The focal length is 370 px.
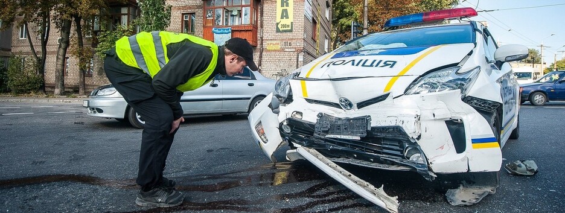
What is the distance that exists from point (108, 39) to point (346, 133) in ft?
61.7

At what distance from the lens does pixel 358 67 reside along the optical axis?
8.91 feet

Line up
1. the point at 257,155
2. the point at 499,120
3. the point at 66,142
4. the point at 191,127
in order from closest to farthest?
the point at 499,120
the point at 257,155
the point at 66,142
the point at 191,127

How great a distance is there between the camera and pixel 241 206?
261 centimetres

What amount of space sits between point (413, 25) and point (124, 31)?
55.7 ft

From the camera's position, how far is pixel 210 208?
8.36ft

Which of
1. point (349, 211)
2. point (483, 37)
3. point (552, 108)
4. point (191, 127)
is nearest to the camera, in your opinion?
point (349, 211)

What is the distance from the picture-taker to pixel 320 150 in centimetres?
280

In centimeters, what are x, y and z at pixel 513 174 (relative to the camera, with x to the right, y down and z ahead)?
(219, 65, 347)

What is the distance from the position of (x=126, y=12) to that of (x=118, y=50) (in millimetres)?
21481

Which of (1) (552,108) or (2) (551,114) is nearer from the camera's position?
(2) (551,114)

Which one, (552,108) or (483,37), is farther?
(552,108)

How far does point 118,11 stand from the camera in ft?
72.0

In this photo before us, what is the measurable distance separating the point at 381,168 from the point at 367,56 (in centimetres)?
91

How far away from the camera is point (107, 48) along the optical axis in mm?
18703

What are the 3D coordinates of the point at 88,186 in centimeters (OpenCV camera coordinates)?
(-161, 67, 305)

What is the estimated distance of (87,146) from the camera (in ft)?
16.0

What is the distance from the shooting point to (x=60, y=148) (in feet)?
15.4

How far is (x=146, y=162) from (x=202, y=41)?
909 millimetres

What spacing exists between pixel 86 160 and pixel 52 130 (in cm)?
298

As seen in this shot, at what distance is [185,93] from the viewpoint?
23.4ft

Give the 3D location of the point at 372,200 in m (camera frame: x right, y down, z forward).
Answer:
(0.56, 0.59, 2.28)
